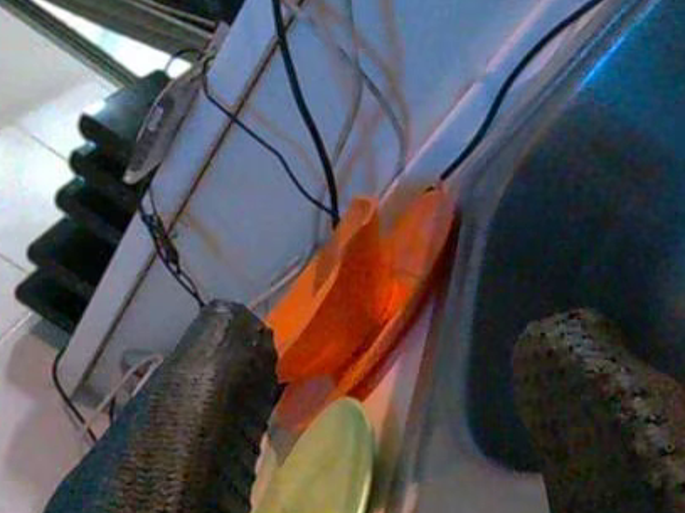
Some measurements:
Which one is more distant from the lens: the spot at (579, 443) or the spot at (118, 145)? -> The spot at (118, 145).
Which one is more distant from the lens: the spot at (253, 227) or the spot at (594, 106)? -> The spot at (253, 227).
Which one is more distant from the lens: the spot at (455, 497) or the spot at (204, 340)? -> The spot at (455, 497).
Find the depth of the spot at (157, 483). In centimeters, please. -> 6.2 cm.
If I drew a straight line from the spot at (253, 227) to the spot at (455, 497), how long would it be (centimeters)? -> 48.3 cm.
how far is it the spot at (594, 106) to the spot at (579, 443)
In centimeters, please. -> 42.1 cm.
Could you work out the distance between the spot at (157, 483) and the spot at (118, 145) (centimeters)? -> 73.8 cm.
